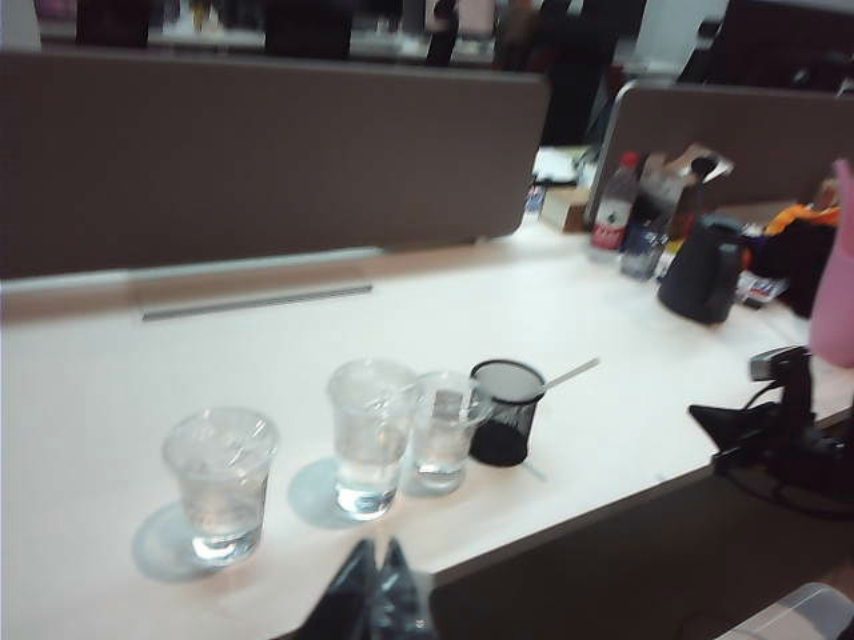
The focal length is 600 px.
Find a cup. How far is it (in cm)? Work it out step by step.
Location: (218, 452)
Opposite edges: (209, 410), (254, 548)
Apparent size = √((254 - 209)² + (548 - 410)²) = 145 px
Actual size ≈ 14.0 cm
Depth = focal length · actual size / apparent size = 600 · 14.0 / 145 = 57.9 cm
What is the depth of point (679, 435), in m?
0.839
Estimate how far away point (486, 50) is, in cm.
433.6
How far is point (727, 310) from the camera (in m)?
1.150
